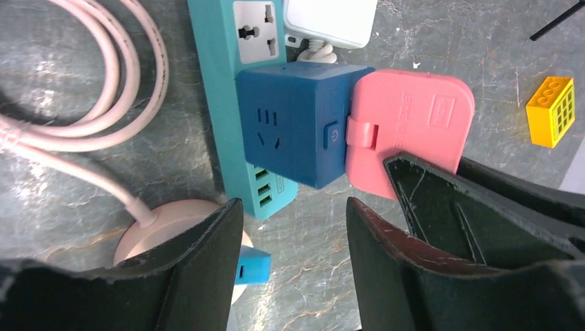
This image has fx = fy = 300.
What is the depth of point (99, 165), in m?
0.192
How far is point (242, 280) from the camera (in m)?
0.177
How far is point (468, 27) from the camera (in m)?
0.331
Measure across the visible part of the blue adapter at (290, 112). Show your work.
Real size: about 6.3 cm
Endpoints: (238, 97), (345, 128)
Size in pixels = sqrt((345 - 238)^2 + (128 - 97)^2) = 111 px
